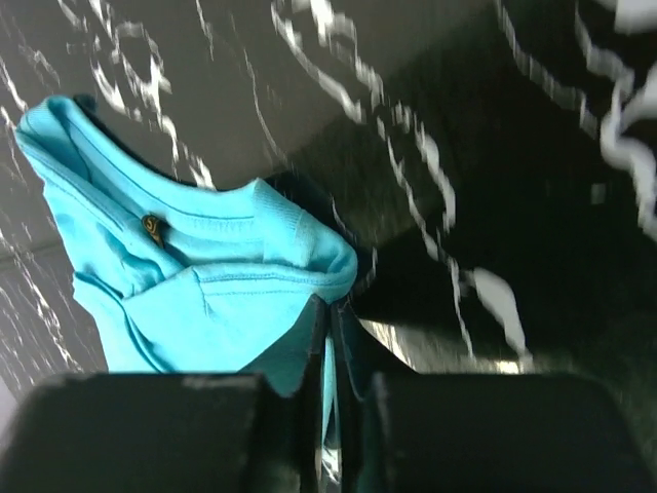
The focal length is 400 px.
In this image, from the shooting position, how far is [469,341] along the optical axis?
0.125 metres

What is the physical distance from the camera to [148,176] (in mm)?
191

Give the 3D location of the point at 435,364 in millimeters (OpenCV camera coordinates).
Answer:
(35, 38, 136)

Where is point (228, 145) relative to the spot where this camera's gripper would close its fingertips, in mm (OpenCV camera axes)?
(-39, -60, 6)

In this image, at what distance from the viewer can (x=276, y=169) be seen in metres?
0.146

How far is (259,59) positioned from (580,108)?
0.315ft

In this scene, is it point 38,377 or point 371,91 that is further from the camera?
point 38,377

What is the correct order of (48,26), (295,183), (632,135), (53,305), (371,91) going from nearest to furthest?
(632,135)
(371,91)
(295,183)
(48,26)
(53,305)

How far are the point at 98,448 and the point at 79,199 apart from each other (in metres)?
0.221

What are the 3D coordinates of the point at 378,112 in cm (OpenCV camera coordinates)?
(1.3, -3.9, 11.4)

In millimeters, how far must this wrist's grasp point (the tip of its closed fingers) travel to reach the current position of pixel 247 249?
43

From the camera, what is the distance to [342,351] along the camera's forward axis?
9.3cm

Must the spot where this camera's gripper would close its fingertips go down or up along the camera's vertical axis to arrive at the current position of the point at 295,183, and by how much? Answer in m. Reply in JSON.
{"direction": "up", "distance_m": 0.043}

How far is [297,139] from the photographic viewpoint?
0.135 m

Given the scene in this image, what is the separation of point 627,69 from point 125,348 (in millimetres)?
274

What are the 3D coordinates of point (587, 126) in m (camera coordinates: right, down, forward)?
(0.056, -0.027, 0.087)

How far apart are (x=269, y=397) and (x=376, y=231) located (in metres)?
0.096

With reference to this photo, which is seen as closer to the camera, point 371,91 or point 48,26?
point 371,91

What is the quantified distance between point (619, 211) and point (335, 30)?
0.086 metres

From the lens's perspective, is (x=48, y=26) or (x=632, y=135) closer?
(x=632, y=135)

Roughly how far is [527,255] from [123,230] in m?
0.185

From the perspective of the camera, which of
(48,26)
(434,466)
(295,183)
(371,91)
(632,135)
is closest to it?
(434,466)

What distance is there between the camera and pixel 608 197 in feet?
0.294

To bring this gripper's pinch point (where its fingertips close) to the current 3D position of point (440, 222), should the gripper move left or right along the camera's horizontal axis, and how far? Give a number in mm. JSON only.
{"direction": "right", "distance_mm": 33}

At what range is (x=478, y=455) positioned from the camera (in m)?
0.030

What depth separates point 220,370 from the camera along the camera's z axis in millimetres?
210

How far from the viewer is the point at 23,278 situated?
1.325 ft
